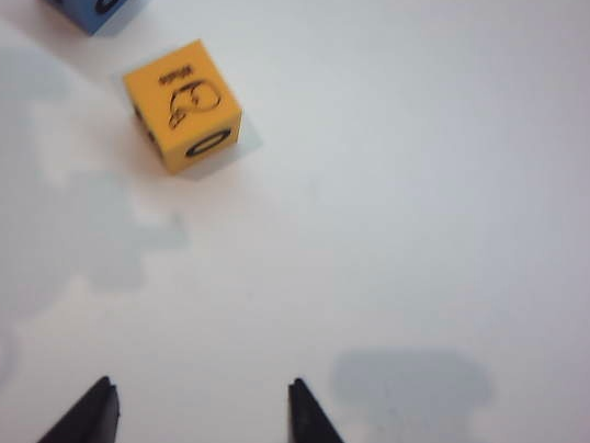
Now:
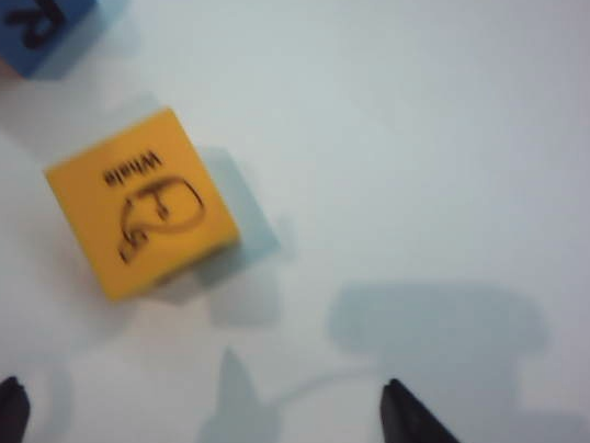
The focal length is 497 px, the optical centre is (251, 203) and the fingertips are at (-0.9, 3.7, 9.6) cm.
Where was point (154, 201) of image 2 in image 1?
[190, 93]
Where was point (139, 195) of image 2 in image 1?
[181, 90]
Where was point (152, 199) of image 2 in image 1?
[189, 92]
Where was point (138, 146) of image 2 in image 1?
[180, 61]
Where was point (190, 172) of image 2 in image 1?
[211, 77]
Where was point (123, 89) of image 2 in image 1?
[160, 42]
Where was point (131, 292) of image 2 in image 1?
[175, 148]
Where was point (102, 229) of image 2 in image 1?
[158, 109]
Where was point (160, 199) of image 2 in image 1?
[194, 92]
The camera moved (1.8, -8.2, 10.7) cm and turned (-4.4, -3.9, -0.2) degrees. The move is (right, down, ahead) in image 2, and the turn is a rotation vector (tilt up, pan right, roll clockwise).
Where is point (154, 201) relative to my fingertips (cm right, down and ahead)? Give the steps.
Match in image 1: (190, 93)
Lens distortion: small
Corrected for the turn = (190, 93) rotated by (4.4, 3.9, 0.2) degrees = (224, 53)
Shift in y = 53 - 201 = -148 px
Pixels from centre = 53 - 203 = -150 px
Depth = (focal length * move down - pixels from centre * move ahead) / shift = (497 * (-8.2) - (-150) * 10.7) / (-148) = (-4075.4 - (-1605)) / (-148) = -2470.4 / (-148) = 16.7 cm
Right of the camera = (x - centre x) * depth / focal length = (154 - 251) * 16.7 / 497 = -3.3 cm
Down from the camera = (y - centre y) * depth / focal length = (201 - 203) * 16.7 / 497 = -0.1 cm
From the fingertips = (right, down, depth) - fingertips = (-3.3, -0.1, 16.7) - (-0.9, 3.7, 9.6) = (-2.4, -3.8, 7.1) cm
Is that point where the fingertips would close? no
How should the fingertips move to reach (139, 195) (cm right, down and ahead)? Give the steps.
Match in image 1: (181, 90)
Lens distortion: small
Corrected for the turn = (181, 90) rotated by (4.4, 3.9, 0.2) degrees = (215, 50)
Shift in y = 50 - 195 = -145 px
Pixels from centre = 50 - 203 = -153 px
Depth = (focal length * move down - pixels from centre * move ahead) / shift = (497 * (-8.2) - (-153) * 10.7) / (-145) = (-4075.4 - (-1637.1)) / (-145) = -2438.3 / (-145) = 16.8 cm
Right of the camera = (x - centre x) * depth / focal length = (139 - 251) * 16.8 / 497 = -3.8 cm
Down from the camera = (y - centre y) * depth / focal length = (195 - 203) * 16.8 / 497 = -0.3 cm
From the fingertips = (right, down, depth) - fingertips = (-3.8, -0.3, 16.8) - (-0.9, 3.7, 9.6) = (-2.9, -4.0, 7.2) cm
Is that point where the fingertips would close? no
